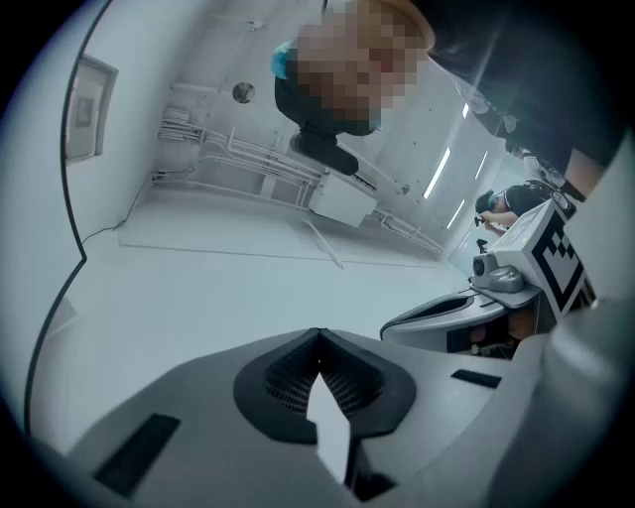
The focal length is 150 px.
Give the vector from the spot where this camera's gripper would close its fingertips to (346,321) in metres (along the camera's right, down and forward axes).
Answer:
(0.167, 0.340, 0.727)

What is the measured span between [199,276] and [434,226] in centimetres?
609.1

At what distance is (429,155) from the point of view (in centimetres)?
260.1

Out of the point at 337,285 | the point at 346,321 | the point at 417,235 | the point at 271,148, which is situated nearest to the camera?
the point at 346,321

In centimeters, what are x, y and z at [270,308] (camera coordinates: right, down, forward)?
(-23.2, 26.0, 70.4)

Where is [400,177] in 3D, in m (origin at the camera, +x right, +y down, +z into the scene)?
(1.714, -1.625, 2.657)

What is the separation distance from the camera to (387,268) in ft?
6.134

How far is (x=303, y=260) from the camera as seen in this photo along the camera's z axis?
1189 mm

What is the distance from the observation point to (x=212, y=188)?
131.6cm

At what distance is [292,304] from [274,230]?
846 millimetres

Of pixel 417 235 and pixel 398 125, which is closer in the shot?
pixel 398 125

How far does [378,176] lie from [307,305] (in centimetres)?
282.8

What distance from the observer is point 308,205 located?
6.595ft

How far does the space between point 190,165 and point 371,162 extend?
2563 mm

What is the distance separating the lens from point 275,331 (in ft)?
1.996

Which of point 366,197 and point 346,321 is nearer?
point 346,321

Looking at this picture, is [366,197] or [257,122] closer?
[257,122]

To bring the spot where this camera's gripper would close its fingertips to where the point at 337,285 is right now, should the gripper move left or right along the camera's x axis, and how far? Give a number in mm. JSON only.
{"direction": "right", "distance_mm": 147}

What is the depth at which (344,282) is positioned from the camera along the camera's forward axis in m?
1.184

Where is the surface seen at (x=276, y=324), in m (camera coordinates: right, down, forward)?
(-0.188, 0.319, 0.641)

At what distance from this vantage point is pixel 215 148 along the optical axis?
3.740 ft

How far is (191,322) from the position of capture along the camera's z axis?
46.0 centimetres

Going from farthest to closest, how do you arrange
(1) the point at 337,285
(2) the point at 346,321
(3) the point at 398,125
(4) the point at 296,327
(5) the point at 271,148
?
1. (3) the point at 398,125
2. (5) the point at 271,148
3. (1) the point at 337,285
4. (2) the point at 346,321
5. (4) the point at 296,327

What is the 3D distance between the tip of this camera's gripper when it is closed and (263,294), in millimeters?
722

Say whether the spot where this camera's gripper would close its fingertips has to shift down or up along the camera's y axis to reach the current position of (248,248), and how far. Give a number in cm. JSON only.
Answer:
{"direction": "up", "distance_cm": 10.4}

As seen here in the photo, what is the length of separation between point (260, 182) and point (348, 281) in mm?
1514

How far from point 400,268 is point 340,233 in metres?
1.063
